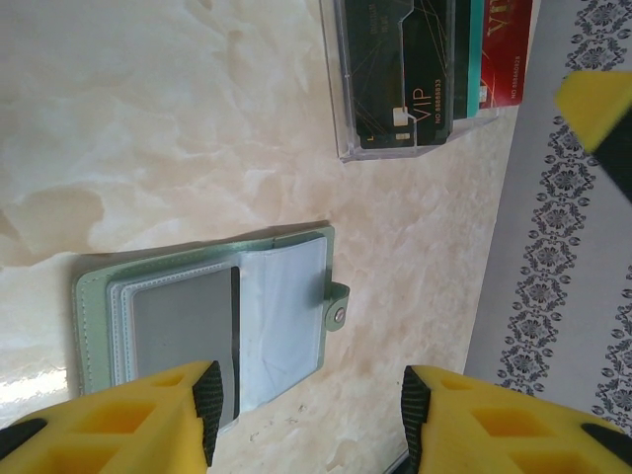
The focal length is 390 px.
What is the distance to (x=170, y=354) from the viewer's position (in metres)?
0.166

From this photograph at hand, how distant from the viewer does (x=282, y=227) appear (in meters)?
0.226

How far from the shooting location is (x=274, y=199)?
21.5 centimetres

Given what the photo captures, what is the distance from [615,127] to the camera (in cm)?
15.8

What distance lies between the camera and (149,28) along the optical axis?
0.479 ft

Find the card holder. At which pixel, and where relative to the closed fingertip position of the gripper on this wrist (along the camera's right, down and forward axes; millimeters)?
(99, 296), offset (-79, -13, 51)

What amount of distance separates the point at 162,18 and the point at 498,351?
2.246 ft

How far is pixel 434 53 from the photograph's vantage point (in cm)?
21.7

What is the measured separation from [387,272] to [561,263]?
41.0cm

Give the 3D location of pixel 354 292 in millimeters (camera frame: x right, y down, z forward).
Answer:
(35, 41, 303)

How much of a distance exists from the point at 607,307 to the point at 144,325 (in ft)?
2.123

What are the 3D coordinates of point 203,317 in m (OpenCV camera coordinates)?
(-0.048, 0.035, 0.177)

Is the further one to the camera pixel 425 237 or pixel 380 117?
pixel 425 237

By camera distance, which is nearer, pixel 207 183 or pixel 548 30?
pixel 207 183

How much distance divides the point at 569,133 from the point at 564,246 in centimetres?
17.1

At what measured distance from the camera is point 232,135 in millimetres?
185

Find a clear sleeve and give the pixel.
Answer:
(282, 315)

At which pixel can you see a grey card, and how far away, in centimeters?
(182,326), 16.8 centimeters

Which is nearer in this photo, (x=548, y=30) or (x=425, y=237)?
(x=425, y=237)

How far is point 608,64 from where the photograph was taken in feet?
1.822
